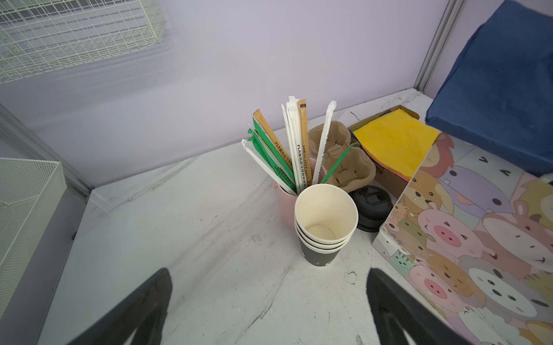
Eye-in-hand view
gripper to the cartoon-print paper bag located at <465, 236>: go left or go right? Right.
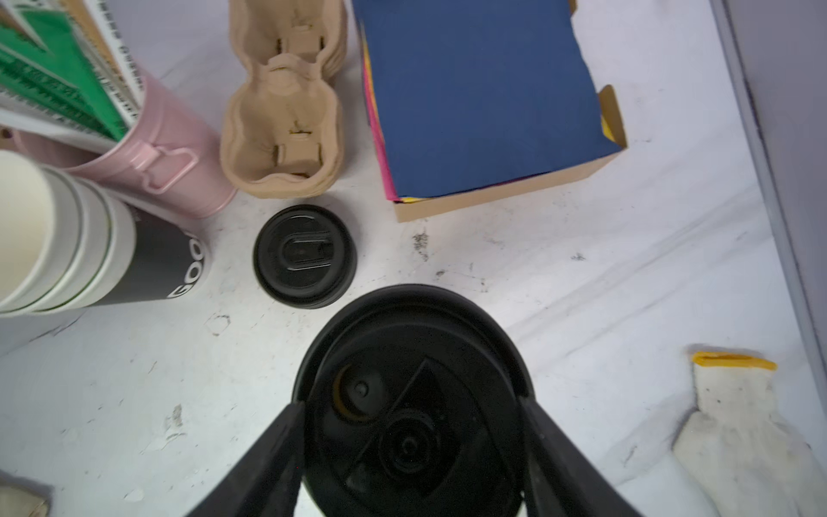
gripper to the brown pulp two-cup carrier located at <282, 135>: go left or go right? Left.
